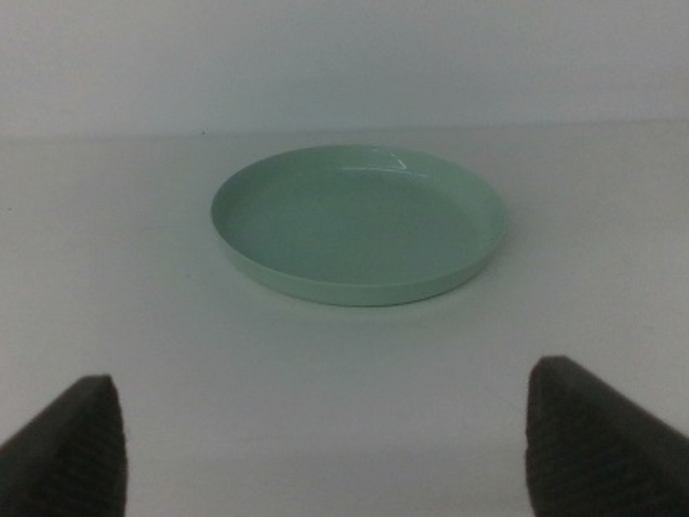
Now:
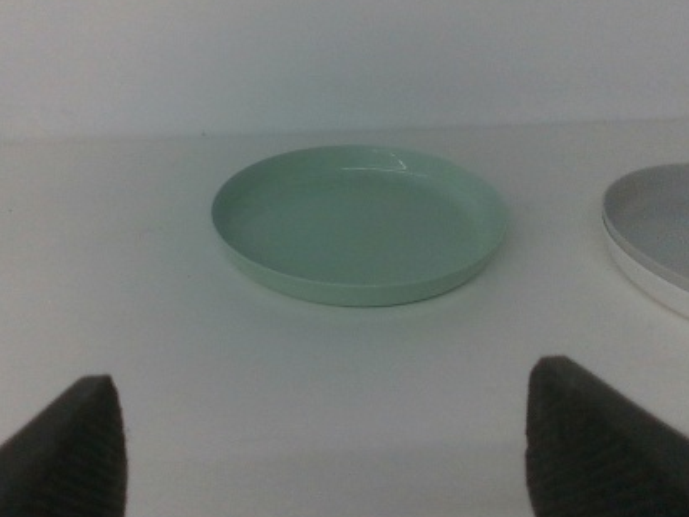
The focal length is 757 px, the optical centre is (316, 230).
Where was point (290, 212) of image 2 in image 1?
[290, 211]
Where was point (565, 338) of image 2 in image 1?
[566, 338]
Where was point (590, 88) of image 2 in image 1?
[591, 88]
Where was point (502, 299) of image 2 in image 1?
[502, 299]
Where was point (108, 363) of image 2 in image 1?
[107, 363]
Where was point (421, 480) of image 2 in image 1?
[421, 480]
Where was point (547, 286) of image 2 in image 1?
[547, 286]
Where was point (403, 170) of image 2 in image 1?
[403, 170]
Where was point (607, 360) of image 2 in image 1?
[608, 360]
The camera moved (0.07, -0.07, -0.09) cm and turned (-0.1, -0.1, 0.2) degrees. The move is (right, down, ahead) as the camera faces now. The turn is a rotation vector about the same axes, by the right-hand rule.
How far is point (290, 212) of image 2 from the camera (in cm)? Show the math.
Same point in image 1: (290, 211)
Lens distortion: small
Corrected for the turn = (290, 211) rotated by (0.1, 0.1, -0.2) degrees = (291, 210)
Shift in y = 210 - 212 = -2 px, too small to triangulate
Depth ~ 50.5 cm
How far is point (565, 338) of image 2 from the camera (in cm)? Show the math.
Same point in image 1: (566, 338)
Lens distortion: small
Corrected for the turn = (566, 338) rotated by (0.1, 0.1, -0.2) degrees = (568, 336)
Shift in x = 568 - 565 = 3 px, too small to triangulate
Depth ~ 38.5 cm
